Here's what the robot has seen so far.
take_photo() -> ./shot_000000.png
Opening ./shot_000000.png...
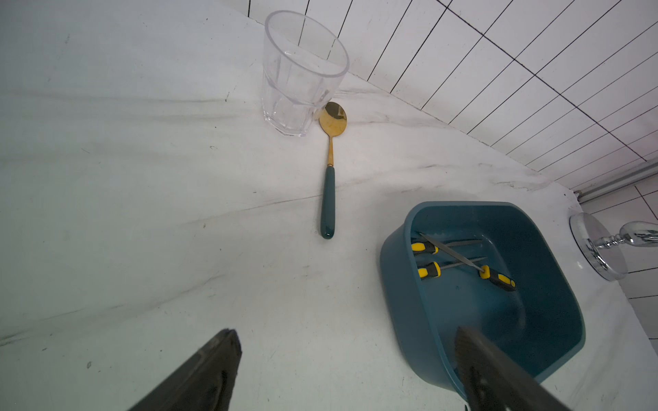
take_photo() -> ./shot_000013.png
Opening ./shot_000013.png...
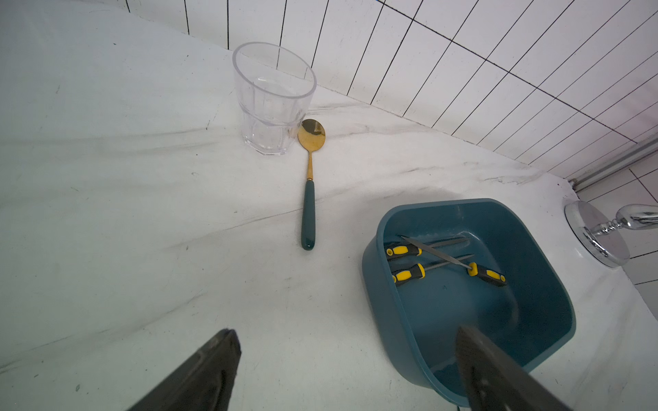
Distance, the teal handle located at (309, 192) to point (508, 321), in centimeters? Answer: around 29.6cm
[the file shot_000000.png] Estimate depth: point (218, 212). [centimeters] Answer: around 20.5cm
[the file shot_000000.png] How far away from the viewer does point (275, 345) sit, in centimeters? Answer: around 18.2cm
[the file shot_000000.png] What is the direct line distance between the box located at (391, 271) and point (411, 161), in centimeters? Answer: around 20.0cm
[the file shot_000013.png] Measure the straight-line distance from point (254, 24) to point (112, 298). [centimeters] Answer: around 37.5cm
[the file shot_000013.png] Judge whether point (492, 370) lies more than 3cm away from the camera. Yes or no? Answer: yes
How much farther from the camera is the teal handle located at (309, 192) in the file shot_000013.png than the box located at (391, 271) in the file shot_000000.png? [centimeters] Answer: 5.2cm
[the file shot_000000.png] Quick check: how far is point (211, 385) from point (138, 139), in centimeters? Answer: around 21.4cm
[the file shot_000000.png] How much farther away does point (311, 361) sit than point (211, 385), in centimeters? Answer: around 11.3cm
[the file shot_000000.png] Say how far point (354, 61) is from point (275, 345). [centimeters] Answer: around 41.1cm
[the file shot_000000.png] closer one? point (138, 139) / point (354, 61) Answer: point (138, 139)
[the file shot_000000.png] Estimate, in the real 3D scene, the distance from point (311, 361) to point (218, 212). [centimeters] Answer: around 14.3cm
